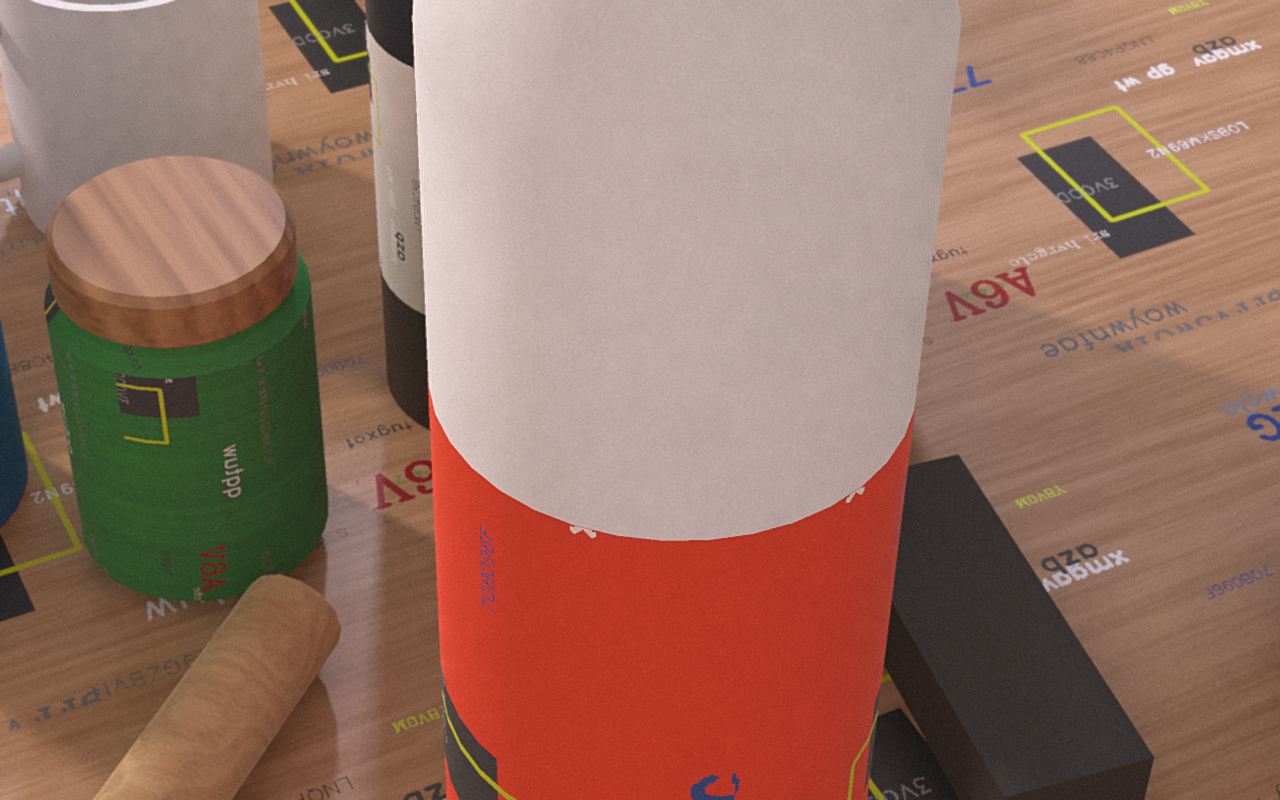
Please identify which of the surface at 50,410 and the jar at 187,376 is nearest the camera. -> Should be the jar at 187,376.
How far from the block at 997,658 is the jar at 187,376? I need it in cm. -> I get 19.6 cm.
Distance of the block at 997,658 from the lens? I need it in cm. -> Close to 59.4 cm.
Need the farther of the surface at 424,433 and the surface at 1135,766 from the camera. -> The surface at 424,433, I'd say.
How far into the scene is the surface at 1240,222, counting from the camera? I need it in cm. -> Estimated at 75.7 cm.
